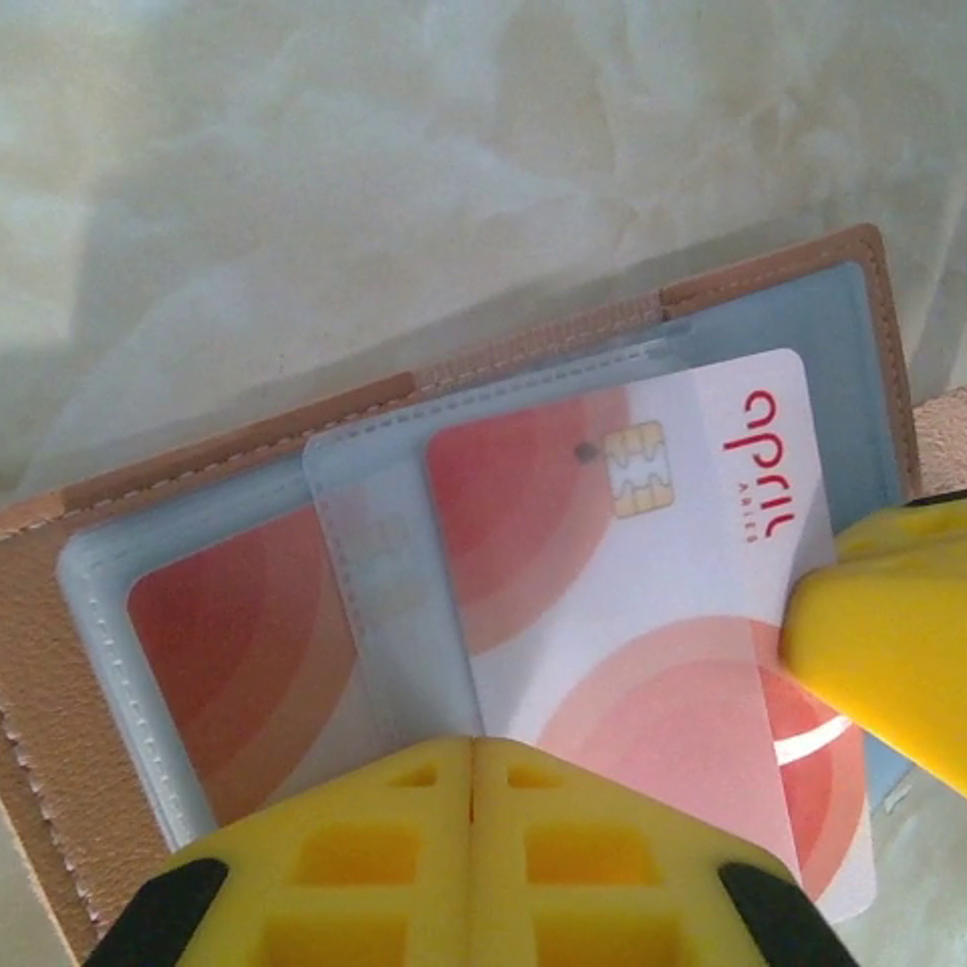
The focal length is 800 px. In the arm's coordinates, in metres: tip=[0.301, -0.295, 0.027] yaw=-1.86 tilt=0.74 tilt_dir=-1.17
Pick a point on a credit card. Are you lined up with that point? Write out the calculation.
Credit card: pixel (639, 605)
Going straight down, the gripper lands at: (409, 746)
Offset right in the image ≈ 0.021 m
Offset up in the image ≈ 0.020 m
Image right, in the arm's axes = (cos(yaw), sin(yaw)) = (cos(-1.86), sin(-1.86)) = (-0.285, -0.958)
Image up, in the arm's axes = (-sin(yaw), cos(yaw)) = (0.958, -0.285)
Move = offset right × image right + offset up × image up = 0.021 × (-0.285, -0.958) + 0.020 × (0.958, -0.285) = (0.013, -0.026) m
Goal = tip + move = (0.301, -0.295) + (0.013, -0.026) = (0.314, -0.321) m
Distance to move = √(0.013² + (-0.026)²) = 0.029 m
Lined up (within 0.02 m)? 0.029 ≥ 0.02, so no
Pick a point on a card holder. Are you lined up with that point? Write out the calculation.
Card holder: pixel (3, 605)
Going straight down, the gripper lands at: (409, 746)
Offset right in the image ≈ -0.047 m
Offset up in the image ≈ 0.022 m
Image right, in the arm's axes = (cos(yaw), sin(yaw)) = (cos(-1.86), sin(-1.86)) = (-0.285, -0.958)
Image up, in the arm's axes = (-sin(yaw), cos(yaw)) = (0.958, -0.285)
Move = offset right × image right + offset up × image up = -0.047 × (-0.285, -0.958) + 0.022 × (0.958, -0.285) = (0.034, 0.039) m
Goal = tip + move = (0.301, -0.295) + (0.034, 0.039) = (0.335, -0.256) m
Distance to move = √(0.034² + 0.039²) = 0.052 m
Lined up (within 0.02 m)? 0.052 ≥ 0.02, so no
